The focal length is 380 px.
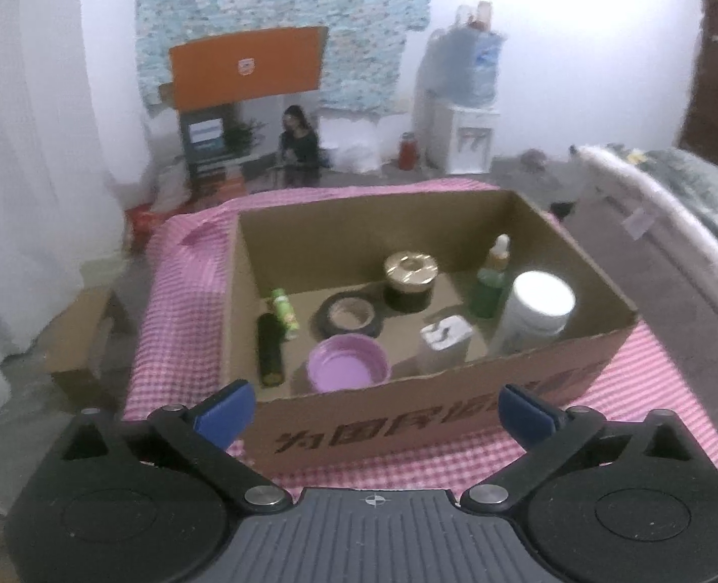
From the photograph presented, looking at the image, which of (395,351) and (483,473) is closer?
(483,473)

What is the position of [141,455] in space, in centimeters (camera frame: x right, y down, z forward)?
(-5.6, 4.1, 7.9)

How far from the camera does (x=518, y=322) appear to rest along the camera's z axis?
27.0 cm

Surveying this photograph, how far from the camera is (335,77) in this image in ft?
5.171

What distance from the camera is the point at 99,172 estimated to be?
1.078 m

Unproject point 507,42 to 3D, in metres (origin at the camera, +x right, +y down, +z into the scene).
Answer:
(0.742, -1.290, 1.538)

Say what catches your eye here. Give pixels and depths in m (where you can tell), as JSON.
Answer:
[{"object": "blue bottle", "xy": [469, 67], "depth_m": 1.458}, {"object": "orange-topped printed carton", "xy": [246, 115], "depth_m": 1.018}, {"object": "white water dispenser", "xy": [464, 136]}]

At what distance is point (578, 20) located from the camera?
144.7 centimetres

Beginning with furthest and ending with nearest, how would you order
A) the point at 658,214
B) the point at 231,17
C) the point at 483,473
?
the point at 231,17
the point at 658,214
the point at 483,473

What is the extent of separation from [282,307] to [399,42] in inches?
65.30

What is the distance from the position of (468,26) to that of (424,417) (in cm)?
174.3

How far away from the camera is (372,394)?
21.0 cm

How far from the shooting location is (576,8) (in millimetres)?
1397

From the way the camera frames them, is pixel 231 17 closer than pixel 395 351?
No

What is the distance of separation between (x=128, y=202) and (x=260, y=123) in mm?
664

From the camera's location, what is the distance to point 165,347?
35.9 cm

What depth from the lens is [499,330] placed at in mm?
300

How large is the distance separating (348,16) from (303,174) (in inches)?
34.58
